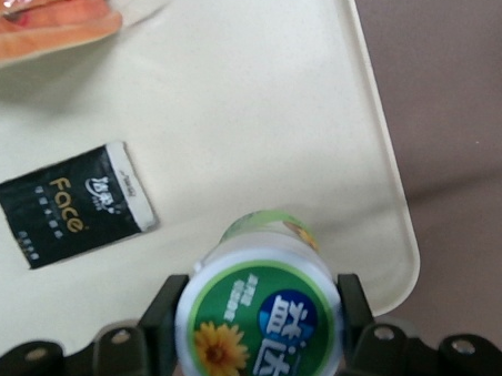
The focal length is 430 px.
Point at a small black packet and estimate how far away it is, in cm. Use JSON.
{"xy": [72, 206], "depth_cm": 23.8}
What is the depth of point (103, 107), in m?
0.259
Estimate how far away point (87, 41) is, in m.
0.225
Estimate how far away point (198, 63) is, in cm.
25.3
